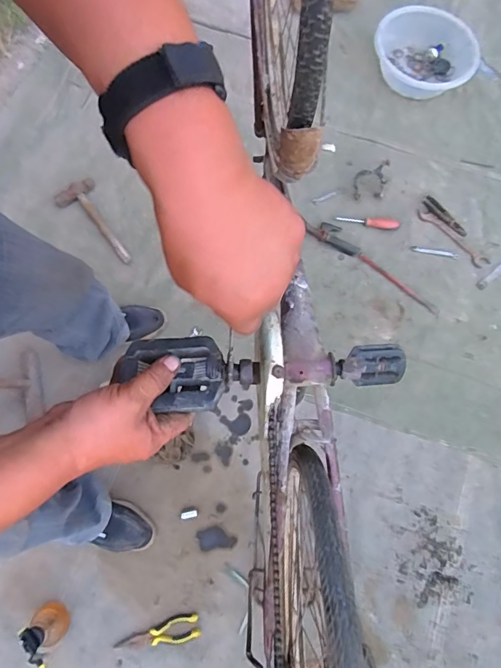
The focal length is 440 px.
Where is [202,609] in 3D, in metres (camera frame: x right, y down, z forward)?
(-0.110, 0.637, 1.010)

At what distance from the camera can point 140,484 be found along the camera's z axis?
1073 millimetres

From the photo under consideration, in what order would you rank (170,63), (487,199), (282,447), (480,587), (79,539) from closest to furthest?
(170,63), (282,447), (79,539), (480,587), (487,199)

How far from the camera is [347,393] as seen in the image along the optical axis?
1.145 m

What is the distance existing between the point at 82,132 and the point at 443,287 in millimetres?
1209

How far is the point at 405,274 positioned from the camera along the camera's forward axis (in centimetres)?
124.8

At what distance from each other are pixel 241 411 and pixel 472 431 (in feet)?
1.961

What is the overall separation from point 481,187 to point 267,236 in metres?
1.299

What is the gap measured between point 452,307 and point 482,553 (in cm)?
62.1

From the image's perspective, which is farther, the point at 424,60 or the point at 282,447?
the point at 424,60

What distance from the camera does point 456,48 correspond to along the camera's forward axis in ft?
4.560

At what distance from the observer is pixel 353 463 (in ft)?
3.621

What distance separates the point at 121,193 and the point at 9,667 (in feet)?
4.012

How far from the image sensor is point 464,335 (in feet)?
3.914

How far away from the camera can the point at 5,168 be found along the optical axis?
134.0cm

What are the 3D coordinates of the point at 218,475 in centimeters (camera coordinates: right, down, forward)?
(-8.0, 35.8, 110.4)

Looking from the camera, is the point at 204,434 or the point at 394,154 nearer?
the point at 204,434

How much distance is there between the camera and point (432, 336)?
47.22 inches

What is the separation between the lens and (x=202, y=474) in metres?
1.105

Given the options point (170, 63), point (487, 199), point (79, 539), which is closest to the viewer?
point (170, 63)

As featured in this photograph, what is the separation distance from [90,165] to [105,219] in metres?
0.203

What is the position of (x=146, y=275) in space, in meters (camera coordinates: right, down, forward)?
(-0.297, -0.168, 1.252)

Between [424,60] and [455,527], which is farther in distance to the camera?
[424,60]
